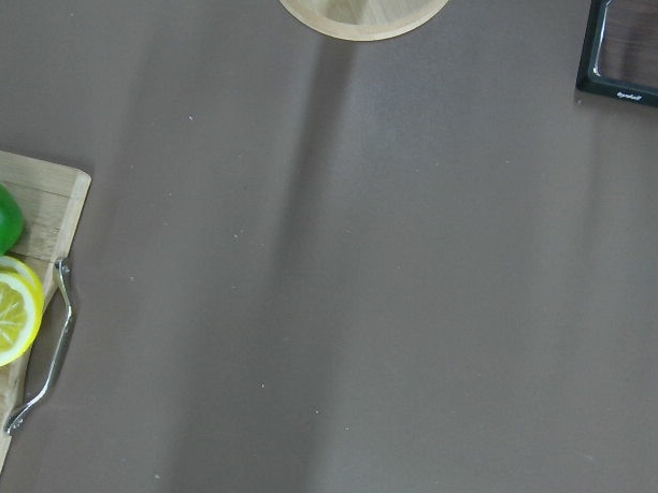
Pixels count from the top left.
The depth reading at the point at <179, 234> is 33.7cm.
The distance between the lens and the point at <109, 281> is 33.5cm.
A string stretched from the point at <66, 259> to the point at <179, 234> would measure 7.5cm.
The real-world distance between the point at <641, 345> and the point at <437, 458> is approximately 14.9cm.
